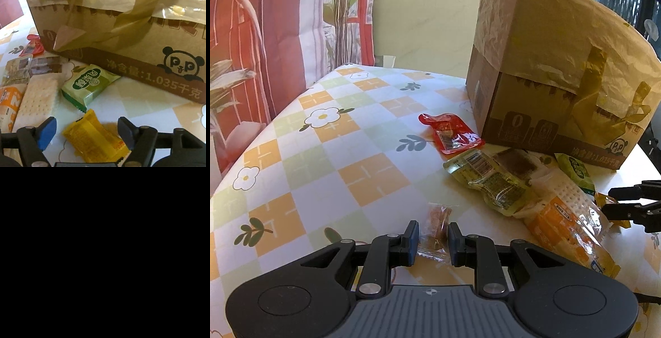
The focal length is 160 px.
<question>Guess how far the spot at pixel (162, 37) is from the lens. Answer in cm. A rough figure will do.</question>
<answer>15 cm</answer>
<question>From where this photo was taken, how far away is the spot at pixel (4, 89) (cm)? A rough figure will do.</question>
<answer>19 cm</answer>
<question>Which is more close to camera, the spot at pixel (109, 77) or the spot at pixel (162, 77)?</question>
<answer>the spot at pixel (162, 77)</answer>
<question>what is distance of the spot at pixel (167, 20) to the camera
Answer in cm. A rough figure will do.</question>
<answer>13 cm</answer>
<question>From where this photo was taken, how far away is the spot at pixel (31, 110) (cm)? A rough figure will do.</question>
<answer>17 cm</answer>
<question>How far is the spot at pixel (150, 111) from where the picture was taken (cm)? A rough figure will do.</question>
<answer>18 cm</answer>
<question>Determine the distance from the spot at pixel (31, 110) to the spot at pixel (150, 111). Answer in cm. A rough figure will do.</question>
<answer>14 cm</answer>
